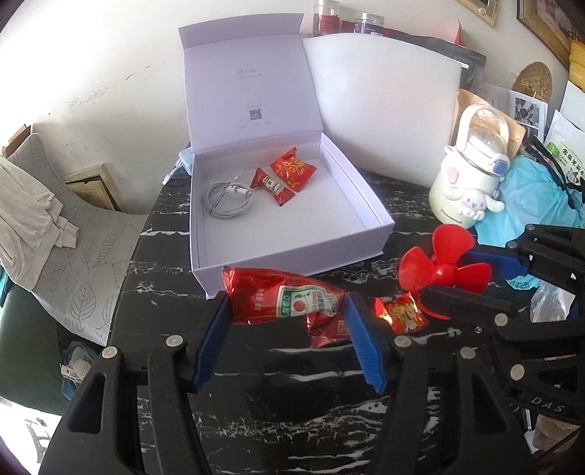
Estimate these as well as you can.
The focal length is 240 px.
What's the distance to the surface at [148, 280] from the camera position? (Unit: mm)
258 millimeters

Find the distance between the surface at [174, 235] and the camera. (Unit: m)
0.304 meters

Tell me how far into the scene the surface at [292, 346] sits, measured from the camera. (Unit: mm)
218 millimeters

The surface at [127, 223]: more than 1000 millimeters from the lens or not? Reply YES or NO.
NO

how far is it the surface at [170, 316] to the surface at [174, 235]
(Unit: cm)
12.3 centimeters

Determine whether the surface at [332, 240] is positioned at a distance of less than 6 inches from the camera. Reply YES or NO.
NO

